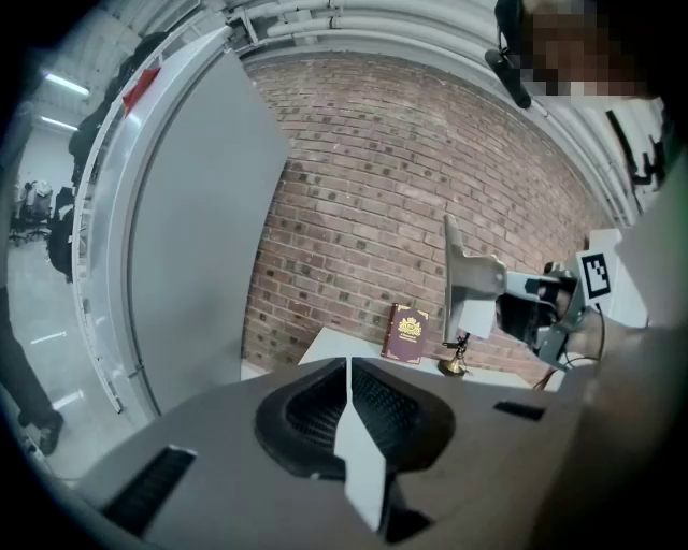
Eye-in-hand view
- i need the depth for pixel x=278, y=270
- about 28.5 inches
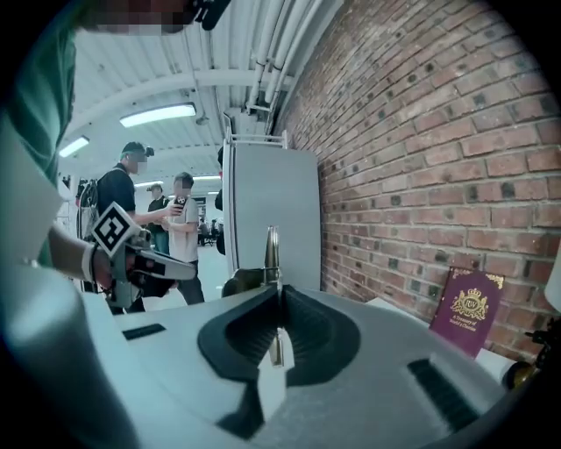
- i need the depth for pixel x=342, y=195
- about 26.5 inches
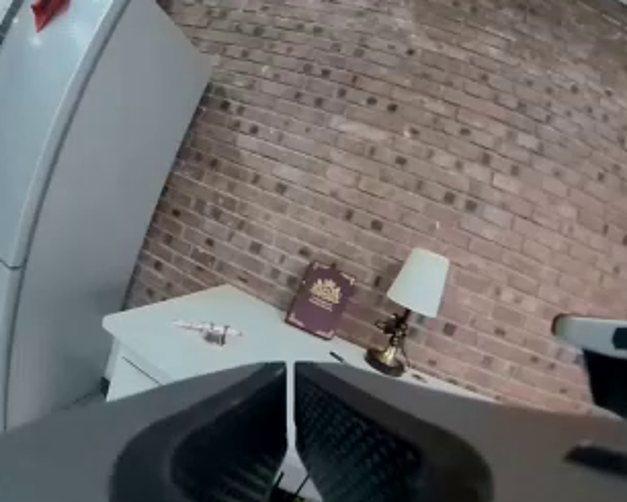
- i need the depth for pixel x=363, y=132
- about 40.7 inches
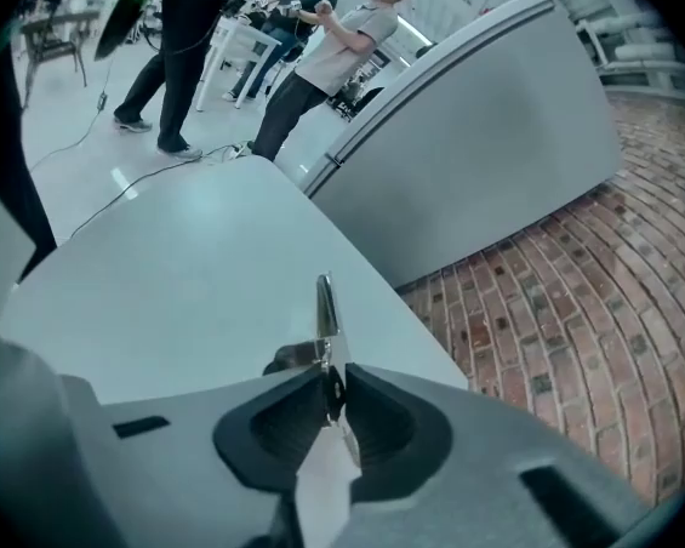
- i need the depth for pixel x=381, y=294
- about 9.8 inches
